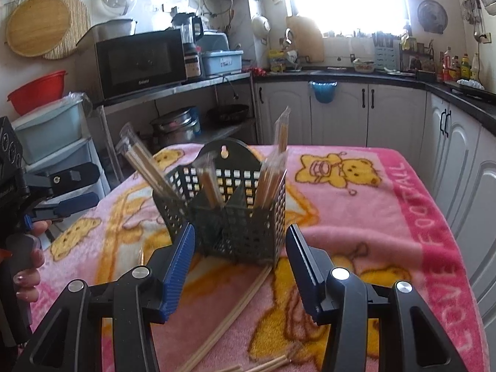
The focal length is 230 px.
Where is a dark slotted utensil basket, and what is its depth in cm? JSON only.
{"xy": [238, 233], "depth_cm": 28.3}
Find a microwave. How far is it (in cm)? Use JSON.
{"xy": [117, 67], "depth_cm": 75.4}
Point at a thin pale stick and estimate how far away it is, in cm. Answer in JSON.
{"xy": [195, 358], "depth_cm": 18.1}
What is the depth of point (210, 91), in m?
1.796
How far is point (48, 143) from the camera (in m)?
0.600
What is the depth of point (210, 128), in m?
1.491
